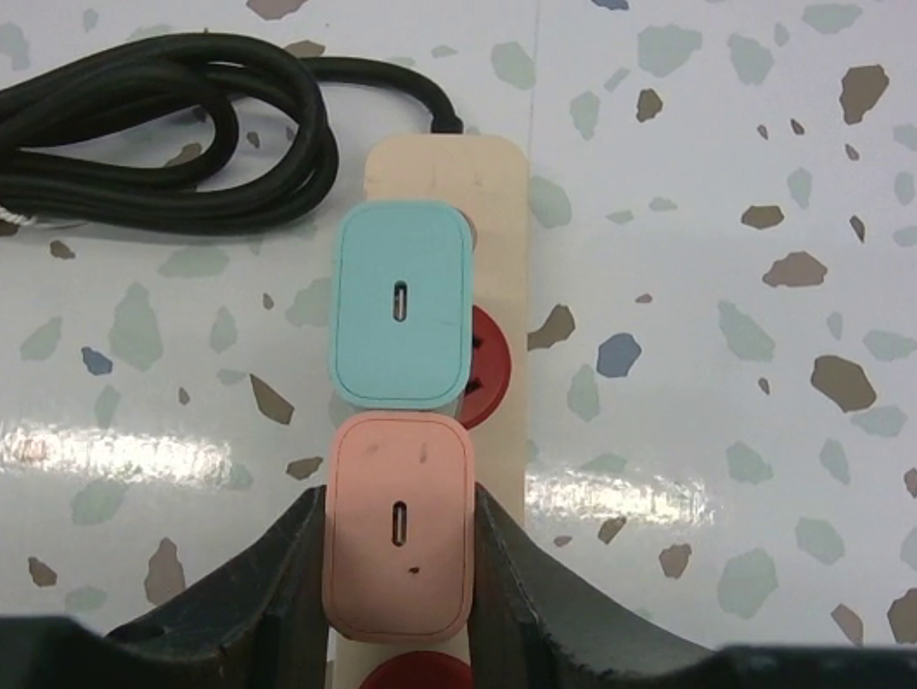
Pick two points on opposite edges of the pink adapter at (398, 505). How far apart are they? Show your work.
True size ≈ 4.2 cm
Endpoints: (398, 411), (398, 641)
Size in the image = 641 - 411 = 230 px
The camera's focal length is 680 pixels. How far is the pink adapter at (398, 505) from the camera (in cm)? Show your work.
Depth = focal length × true size / size in the image = 680 × 4.2 / 230 = 12.4 cm
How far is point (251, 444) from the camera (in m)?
0.201
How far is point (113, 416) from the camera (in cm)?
20.1
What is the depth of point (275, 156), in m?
0.215
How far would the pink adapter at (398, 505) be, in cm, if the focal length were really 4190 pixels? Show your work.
Depth = focal length × true size / size in the image = 4190 × 4.2 / 230 = 76.5 cm
